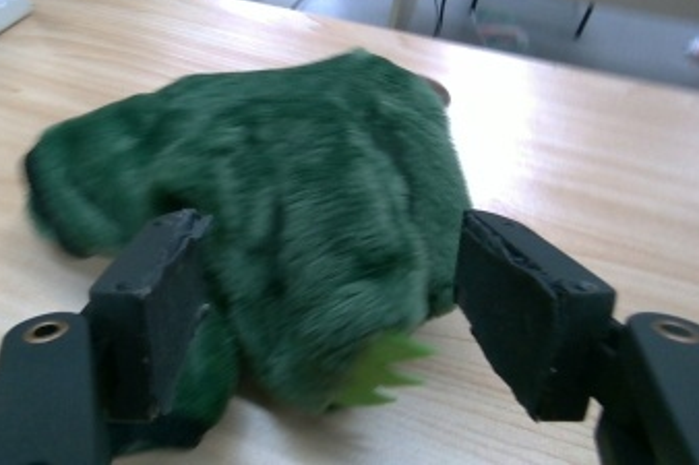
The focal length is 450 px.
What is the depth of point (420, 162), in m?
0.163
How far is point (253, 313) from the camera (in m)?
0.153
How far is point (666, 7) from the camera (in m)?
1.145
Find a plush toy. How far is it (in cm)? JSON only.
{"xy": [305, 151], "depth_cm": 15.1}
